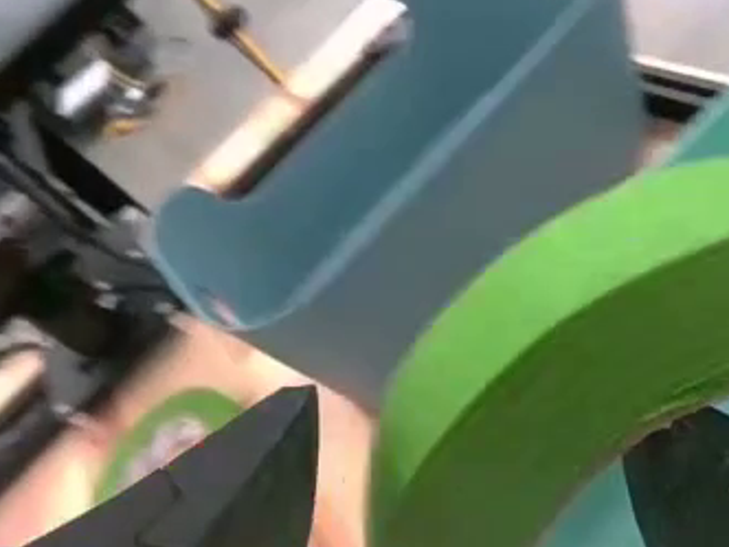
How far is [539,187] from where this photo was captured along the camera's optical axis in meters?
0.351

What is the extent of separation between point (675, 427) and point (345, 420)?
0.337 metres

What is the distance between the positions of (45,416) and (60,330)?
0.255 ft

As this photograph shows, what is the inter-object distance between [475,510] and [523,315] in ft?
0.087

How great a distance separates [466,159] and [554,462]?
0.237 m

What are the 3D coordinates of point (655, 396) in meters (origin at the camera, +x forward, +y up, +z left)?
(0.085, -0.015, -0.036)

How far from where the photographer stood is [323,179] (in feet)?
1.588

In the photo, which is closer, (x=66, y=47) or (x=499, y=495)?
(x=499, y=495)

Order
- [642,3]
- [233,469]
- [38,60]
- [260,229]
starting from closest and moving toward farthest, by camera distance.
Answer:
[233,469] < [260,229] < [38,60] < [642,3]

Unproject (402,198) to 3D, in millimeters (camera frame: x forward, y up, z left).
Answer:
(303, 32, -17)

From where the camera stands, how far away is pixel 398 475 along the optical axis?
91 mm

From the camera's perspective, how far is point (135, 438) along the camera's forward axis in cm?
48.4

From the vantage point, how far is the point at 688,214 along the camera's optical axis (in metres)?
0.084

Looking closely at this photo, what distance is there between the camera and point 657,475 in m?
0.089

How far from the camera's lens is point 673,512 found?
85 millimetres

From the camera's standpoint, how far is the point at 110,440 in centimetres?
53.4

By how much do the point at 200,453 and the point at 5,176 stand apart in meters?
0.331

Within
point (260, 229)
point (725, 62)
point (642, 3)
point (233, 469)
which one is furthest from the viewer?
point (642, 3)

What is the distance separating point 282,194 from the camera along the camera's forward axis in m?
0.474

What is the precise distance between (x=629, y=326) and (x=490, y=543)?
0.116 ft

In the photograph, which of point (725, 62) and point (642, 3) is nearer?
point (725, 62)

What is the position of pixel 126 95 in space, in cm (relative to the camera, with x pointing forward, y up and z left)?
(365.7, 89.0, 118.3)

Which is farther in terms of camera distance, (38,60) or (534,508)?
(38,60)
